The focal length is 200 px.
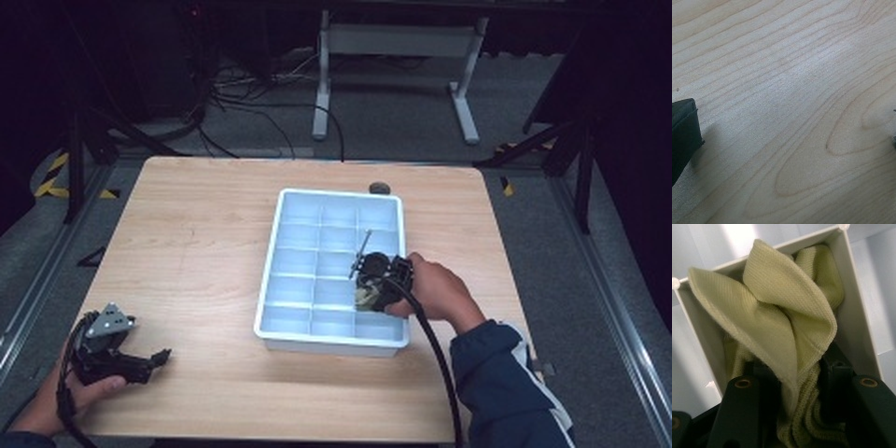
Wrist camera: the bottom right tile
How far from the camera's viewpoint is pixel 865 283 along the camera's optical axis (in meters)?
0.124

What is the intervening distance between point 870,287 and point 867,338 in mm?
58

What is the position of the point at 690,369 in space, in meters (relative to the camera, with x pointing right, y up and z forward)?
(-0.058, -0.021, 0.124)

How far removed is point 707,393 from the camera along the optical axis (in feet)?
0.424

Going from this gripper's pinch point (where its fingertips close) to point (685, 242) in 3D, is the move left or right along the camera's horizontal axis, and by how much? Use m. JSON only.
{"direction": "left", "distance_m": 0.061}

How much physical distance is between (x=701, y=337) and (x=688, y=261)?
6.6 centimetres

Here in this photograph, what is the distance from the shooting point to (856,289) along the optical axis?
0.244 feet

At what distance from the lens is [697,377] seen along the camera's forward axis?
0.126 meters

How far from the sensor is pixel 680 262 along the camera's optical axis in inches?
4.46

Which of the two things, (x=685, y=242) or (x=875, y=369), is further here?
(x=685, y=242)

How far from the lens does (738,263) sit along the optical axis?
2.35 inches

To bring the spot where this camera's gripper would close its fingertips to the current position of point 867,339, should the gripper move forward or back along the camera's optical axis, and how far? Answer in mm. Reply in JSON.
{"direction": "back", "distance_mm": 33}

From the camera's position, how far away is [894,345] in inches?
5.26

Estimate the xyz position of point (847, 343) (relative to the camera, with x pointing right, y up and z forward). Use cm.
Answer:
(2.7, -0.3, 8.7)

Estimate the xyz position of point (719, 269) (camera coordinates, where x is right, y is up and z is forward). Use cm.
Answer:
(-1.9, 2.0, 6.0)

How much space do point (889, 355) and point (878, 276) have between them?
5.0 centimetres

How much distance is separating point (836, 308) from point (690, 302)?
55 mm

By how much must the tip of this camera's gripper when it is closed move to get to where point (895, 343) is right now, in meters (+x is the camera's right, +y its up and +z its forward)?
(0.067, 0.002, 0.021)

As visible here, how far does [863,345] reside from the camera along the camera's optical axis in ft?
0.276

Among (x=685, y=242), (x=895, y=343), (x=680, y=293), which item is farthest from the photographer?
(x=895, y=343)

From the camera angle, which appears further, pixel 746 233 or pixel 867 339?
pixel 746 233

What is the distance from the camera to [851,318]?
0.077m

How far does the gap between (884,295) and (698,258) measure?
4.46 inches

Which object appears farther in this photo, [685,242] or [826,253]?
[685,242]

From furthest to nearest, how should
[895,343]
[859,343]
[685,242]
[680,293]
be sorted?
[895,343]
[685,242]
[859,343]
[680,293]

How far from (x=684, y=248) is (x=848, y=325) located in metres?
0.098

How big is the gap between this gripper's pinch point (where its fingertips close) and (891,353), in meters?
0.066
